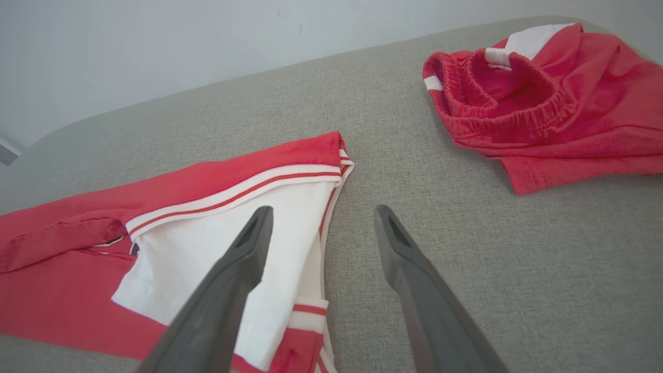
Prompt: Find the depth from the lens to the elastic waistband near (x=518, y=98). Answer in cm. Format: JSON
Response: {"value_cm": 18.8}

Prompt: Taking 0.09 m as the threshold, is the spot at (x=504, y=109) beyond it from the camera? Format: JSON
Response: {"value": true}

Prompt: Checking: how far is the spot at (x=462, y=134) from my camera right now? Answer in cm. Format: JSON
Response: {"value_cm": 17.8}

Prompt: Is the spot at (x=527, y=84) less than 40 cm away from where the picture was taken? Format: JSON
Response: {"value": true}

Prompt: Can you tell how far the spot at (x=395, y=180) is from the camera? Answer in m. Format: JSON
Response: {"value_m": 0.197}

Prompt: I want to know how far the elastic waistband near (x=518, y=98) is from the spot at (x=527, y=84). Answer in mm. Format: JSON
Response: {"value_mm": 11}

